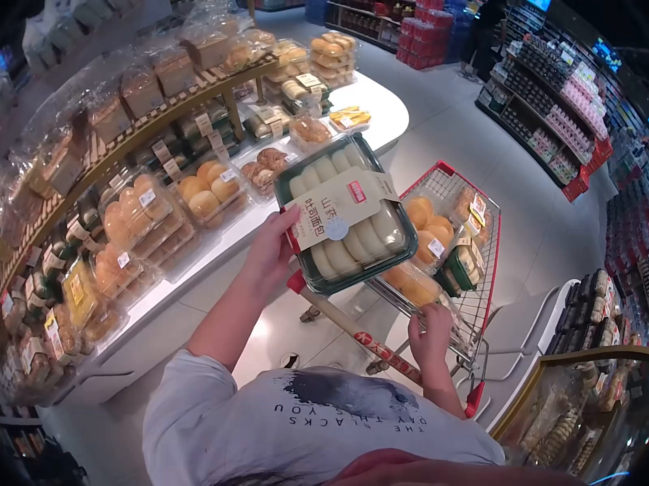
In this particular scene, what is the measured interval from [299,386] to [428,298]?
415mm

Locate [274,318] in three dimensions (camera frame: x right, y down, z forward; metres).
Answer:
(-0.272, 0.415, 1.301)

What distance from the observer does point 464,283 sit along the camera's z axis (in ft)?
2.370

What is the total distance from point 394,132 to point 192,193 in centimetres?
88.7

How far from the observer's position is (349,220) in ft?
0.970

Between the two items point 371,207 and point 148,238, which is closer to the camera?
point 371,207

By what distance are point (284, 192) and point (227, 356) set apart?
270 mm

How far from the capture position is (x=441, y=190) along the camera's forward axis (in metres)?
1.048

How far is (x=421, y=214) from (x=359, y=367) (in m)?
0.948

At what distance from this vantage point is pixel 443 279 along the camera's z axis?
79.5 cm

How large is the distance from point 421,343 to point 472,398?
0.243 metres

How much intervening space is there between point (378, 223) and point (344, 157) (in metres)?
0.109

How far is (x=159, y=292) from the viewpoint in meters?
0.713

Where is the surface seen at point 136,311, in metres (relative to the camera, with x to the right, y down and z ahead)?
(-0.669, 0.248, 0.674)

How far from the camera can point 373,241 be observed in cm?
30.8

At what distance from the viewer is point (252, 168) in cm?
84.4

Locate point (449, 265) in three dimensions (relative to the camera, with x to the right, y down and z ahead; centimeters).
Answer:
(40.8, 7.4, 73.7)

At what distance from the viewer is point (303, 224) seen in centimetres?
31.8

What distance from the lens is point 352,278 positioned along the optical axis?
333 millimetres
